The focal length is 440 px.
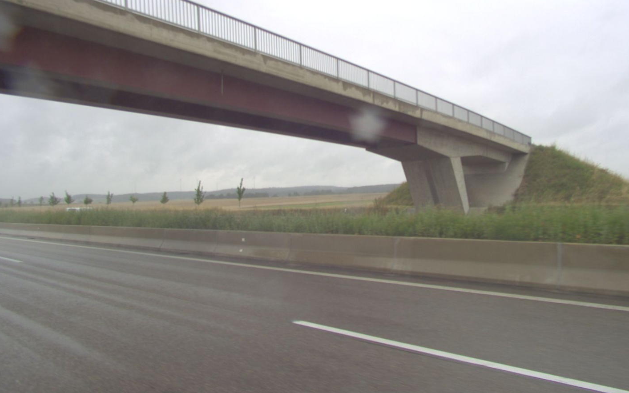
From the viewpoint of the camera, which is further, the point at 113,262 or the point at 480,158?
the point at 480,158

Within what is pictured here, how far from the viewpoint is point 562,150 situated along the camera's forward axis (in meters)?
41.1

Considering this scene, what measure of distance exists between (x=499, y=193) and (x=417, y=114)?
16.2m

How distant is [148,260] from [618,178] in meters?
38.7

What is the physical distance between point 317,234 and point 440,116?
60.4 ft

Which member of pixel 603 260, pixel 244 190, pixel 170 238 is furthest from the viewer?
pixel 244 190

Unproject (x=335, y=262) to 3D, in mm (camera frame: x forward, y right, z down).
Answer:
(11479, 534, 1674)

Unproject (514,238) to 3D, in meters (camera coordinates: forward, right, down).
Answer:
(8.86, 4.00, 0.83)

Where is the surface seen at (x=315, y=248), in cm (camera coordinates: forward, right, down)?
(1212, 3, 138)

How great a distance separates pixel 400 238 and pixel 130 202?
7317cm

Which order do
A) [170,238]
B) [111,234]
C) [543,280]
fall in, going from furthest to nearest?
[111,234], [170,238], [543,280]

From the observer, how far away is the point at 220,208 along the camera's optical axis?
185ft

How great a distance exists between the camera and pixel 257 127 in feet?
73.1

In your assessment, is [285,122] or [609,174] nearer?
[285,122]

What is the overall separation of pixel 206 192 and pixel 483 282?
58.1m

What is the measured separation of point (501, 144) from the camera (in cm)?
3664

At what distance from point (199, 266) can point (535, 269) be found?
323 inches

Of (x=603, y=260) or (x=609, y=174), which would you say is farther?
(x=609, y=174)

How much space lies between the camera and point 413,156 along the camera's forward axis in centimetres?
3220

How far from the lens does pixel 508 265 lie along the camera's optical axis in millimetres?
8772

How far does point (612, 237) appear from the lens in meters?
8.00

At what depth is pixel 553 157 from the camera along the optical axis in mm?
39622

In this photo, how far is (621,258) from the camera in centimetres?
759
